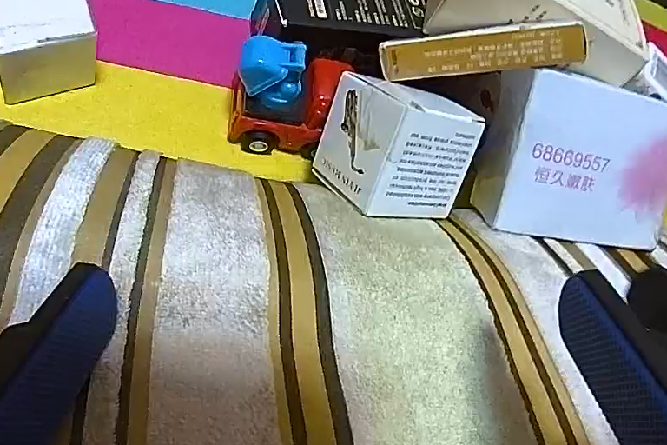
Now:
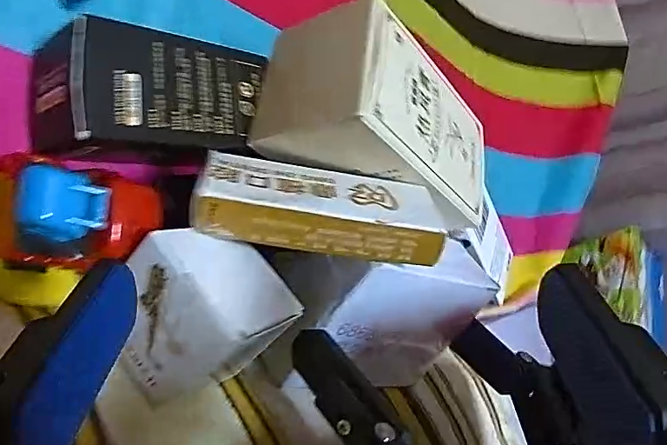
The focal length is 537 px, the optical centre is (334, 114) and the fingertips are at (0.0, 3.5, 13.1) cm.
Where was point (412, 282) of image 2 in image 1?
[592, 102]
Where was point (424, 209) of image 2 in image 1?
[566, 23]
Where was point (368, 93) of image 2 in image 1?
out of view
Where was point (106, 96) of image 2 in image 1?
[299, 2]
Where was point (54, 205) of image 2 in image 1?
[266, 55]
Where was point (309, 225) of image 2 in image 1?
[470, 46]
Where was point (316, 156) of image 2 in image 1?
[475, 20]
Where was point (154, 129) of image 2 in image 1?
[342, 21]
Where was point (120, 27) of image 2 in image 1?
out of view
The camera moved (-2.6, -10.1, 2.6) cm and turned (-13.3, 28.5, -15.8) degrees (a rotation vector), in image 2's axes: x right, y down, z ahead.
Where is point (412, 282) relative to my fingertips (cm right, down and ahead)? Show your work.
In image 1: (592, 102)
Lens distortion: significant, but it mostly cancels in the depth
Corrected for the turn = (592, 102) rotated by (13.3, -28.5, 15.8) degrees = (322, 12)
Parallax in y = 12 - 282 = -270 px
Pixels from centre = 12 - 114 = -102 px
Depth = (focal length * move down - pixels from centre * move ahead) / parallax = (537 * (-10.1) - (-102) * 2.6) / (-270) = (-5423.7 - (-265.2)) / (-270) = -5158.5 / (-270) = 19.1 cm
Right of the camera ≈ 2.9 cm
Down from the camera ≈ 6.2 cm
Offset = (right, down, depth) - fingertips = (2.9, 6.2, 19.1) - (0.0, 3.5, 13.1) = (2.9, 2.7, 6.0) cm
Between the fingers? no
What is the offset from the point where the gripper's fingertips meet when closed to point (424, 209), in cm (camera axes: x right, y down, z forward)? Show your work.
In image 1: (566, 23)
Lens distortion: significant, but it mostly cancels in the depth
Corrected for the turn = (566, 23) rotated by (13.3, -28.5, 15.8) degrees = (325, -69)
Parallax in y = -69 - 209 = -278 px
Pixels from centre = -69 - 114 = -183 px
Depth = (focal length * move down - pixels from centre * move ahead) / parallax = (537 * (-10.1) - (-183) * 2.6) / (-278) = (-5423.7 - (-475.8)) / (-278) = -4947.9 / (-278) = 17.8 cm
Right of the camera = (x - centre x) * depth / focal length = (424 - 334) * 17.8 / 537 = 3.0 cm
Down from the camera = (y - centre y) * depth / focal length = (209 - 114) * 17.8 / 537 = 3.1 cm
Offset = (right, down, depth) - fingertips = (3.0, 3.1, 17.8) - (0.0, 3.5, 13.1) = (3.0, -0.4, 4.7) cm
Between the fingers? no
